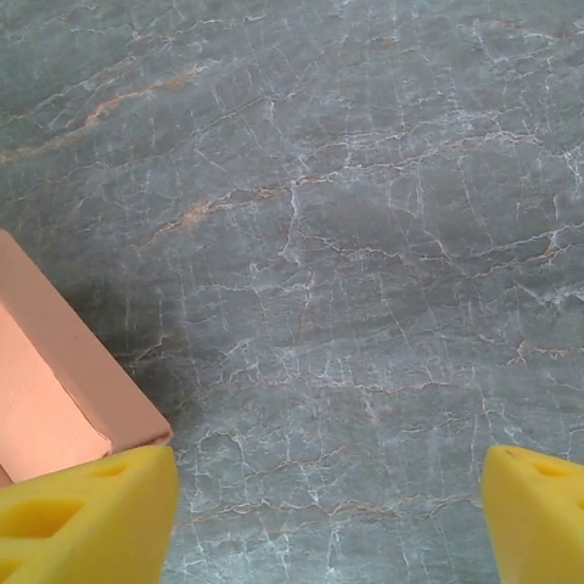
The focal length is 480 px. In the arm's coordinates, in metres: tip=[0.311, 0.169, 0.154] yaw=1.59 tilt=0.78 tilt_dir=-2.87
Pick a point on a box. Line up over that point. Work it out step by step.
Box: at (34, 400)
Spot straight below the gripper: (399, 446)
Error right in the picture ≈ -0.179 m
Error up in the picture ≈ 0.021 m
Picture right, in the arm's axes = (cos(yaw), sin(yaw)) = (cos(1.59), sin(1.59)) = (-0.019, 1.000)
Picture up, in the arm's axes = (-sin(yaw), cos(yaw)) = (-1.000, -0.019)
Move = error right × picture right + error up × picture up = -0.179 × (-0.019, 1.000) + 0.021 × (-1.000, -0.019) = (-0.018, -0.179) m
Target = tip + move = (0.311, 0.169) + (-0.018, -0.179) = (0.293, -0.010) m
Distance to move = √((-0.018)² + (-0.179)²) = 0.180 m
Lined up before the move (within 0.02 m)? 0.180 ≥ 0.02, so no
